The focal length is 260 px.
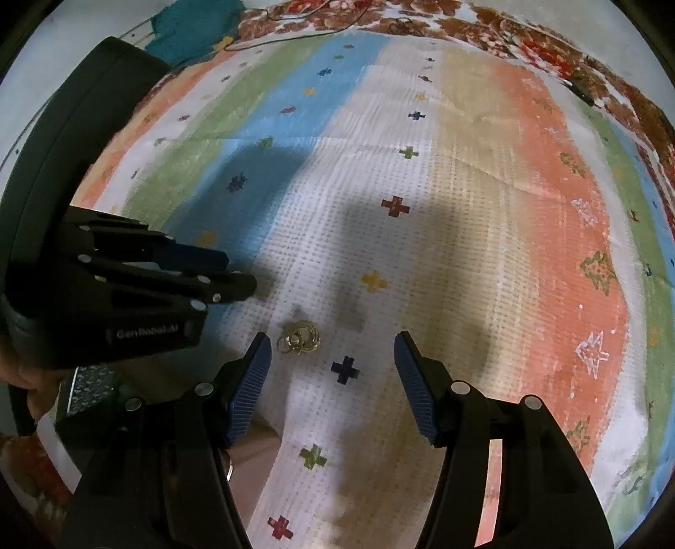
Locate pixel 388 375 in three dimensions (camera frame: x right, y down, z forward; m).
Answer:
(0.029, 0.056, 0.137)

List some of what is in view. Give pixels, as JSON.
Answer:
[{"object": "cable", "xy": [298, 37]}, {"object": "teal cloth", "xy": [190, 30]}]

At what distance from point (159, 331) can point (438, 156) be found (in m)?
0.223

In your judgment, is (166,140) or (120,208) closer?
(120,208)

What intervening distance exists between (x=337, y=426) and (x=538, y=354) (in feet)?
0.450

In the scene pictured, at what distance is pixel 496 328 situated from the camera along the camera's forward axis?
5.44 inches

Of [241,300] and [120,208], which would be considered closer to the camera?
[241,300]

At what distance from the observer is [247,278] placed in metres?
0.153

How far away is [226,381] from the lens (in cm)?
8.0

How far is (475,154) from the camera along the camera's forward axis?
0.190 metres

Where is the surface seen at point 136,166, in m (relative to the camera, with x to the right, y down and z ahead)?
(-0.279, -0.153, 0.257)

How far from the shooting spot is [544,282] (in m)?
0.143

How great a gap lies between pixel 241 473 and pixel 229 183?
224 millimetres

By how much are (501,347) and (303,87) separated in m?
0.351

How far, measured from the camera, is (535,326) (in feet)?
0.441

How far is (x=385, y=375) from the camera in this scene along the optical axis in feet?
0.451

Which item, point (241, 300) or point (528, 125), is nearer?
point (241, 300)

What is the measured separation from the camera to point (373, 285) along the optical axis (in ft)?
0.522
